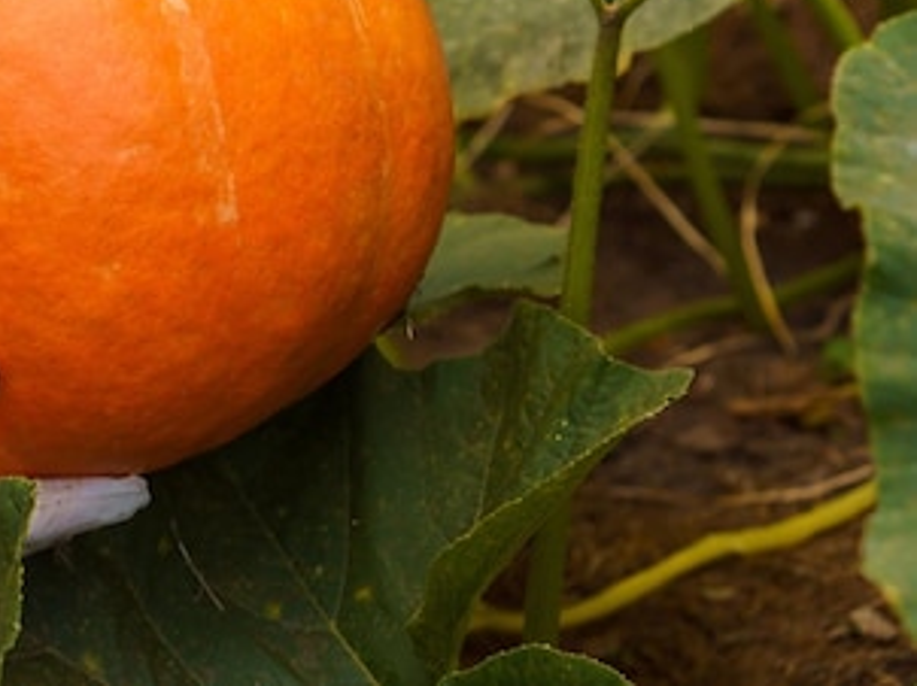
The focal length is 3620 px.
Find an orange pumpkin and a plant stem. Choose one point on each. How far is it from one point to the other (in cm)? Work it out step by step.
Orange pumpkin: pixel (7, 135), depth ≈ 104.7 cm
Plant stem: pixel (575, 292), depth ≈ 113.3 cm
Offset in the image plane ≈ 18.6 cm
Depth offset = 113.3 - 104.7 = 8.6 cm
Straight-line distance = √(offset in the image plane² + depth offset²) = √(18.6² + 8.6²) = 20.5 cm
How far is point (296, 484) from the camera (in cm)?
114.9
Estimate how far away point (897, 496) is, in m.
0.973
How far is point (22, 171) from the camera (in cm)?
104.6
